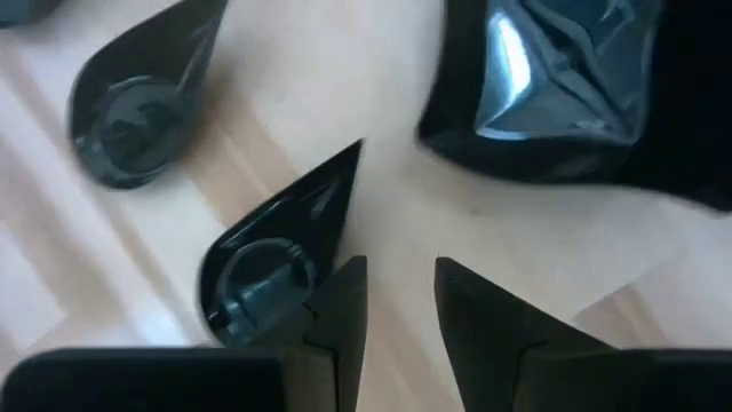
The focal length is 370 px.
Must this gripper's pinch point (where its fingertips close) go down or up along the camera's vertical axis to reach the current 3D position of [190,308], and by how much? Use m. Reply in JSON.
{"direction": "down", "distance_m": 0.024}

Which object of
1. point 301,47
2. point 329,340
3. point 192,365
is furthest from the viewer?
point 301,47

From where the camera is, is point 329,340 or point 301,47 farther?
point 301,47

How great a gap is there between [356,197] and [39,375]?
111 mm

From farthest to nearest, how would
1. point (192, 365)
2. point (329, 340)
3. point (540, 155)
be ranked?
point (540, 155), point (329, 340), point (192, 365)

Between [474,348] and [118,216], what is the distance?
155 mm

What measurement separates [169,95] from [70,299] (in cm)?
11.0

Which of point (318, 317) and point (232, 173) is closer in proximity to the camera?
point (318, 317)

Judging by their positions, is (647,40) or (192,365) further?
(647,40)

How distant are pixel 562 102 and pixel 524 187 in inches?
1.18

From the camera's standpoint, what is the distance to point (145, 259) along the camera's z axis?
0.161 meters

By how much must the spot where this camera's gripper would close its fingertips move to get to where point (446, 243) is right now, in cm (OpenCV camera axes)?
(1.8, -0.6, 2.9)

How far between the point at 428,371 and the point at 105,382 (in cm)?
13.0

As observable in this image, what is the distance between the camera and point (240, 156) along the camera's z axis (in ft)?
0.481

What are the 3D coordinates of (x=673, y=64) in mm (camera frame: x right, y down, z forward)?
(95, -45, 115)

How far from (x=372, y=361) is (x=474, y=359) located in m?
0.081

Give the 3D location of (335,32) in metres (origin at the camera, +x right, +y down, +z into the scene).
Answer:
(-0.012, -0.063, 0.134)

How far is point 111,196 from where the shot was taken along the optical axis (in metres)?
0.159

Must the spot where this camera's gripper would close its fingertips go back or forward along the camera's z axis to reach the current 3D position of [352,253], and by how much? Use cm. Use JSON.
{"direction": "forward", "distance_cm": 3.6}

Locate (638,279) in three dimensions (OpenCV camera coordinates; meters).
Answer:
(0.094, 0.024, 0.130)

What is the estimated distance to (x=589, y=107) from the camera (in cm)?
11.8

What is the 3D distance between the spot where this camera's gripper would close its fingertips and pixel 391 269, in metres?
0.035

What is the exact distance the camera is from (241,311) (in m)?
0.127

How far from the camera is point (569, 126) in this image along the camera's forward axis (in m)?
0.118

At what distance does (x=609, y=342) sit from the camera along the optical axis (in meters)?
0.134

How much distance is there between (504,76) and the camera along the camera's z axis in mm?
118

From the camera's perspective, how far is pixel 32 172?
163 mm
